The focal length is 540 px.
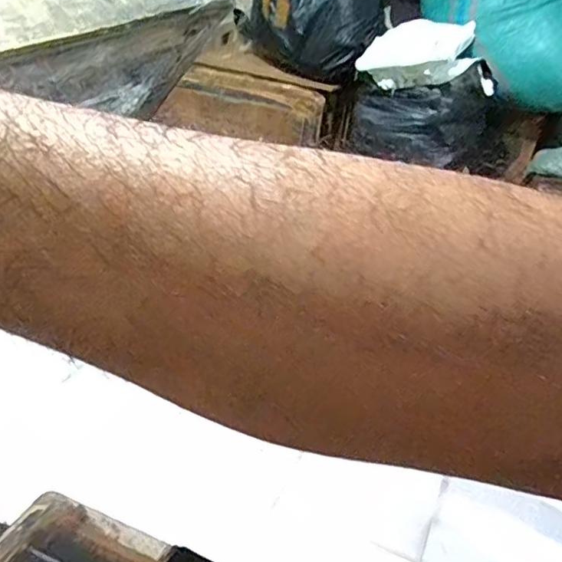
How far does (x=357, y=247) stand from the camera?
0.372 ft

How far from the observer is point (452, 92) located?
5.461ft

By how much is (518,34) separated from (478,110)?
24.7cm

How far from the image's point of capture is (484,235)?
0.115m

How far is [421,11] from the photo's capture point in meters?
2.035

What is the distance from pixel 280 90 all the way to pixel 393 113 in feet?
1.457

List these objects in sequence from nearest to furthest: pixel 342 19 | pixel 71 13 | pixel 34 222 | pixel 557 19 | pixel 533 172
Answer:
pixel 34 222, pixel 71 13, pixel 557 19, pixel 342 19, pixel 533 172

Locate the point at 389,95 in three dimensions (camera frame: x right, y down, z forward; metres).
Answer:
(0.333, -0.571, 1.663)

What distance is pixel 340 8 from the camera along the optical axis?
176.2 centimetres

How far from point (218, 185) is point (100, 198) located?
0.024 m

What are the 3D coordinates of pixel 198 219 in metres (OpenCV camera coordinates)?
(-0.017, -0.013, 0.112)

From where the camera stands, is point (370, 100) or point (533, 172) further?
point (533, 172)

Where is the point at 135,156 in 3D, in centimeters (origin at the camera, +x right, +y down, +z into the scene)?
(-3.1, -2.6, 11.5)

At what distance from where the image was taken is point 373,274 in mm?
112

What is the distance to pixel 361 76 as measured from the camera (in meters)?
1.694

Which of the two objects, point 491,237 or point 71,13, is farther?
point 71,13

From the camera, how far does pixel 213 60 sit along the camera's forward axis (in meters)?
2.008

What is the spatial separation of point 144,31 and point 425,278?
26.5 cm

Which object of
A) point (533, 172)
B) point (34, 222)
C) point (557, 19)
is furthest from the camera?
point (533, 172)

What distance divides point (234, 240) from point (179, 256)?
12mm

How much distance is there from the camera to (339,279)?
11.2cm

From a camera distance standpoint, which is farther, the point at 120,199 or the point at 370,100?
the point at 370,100

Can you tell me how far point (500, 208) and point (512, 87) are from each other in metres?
1.876
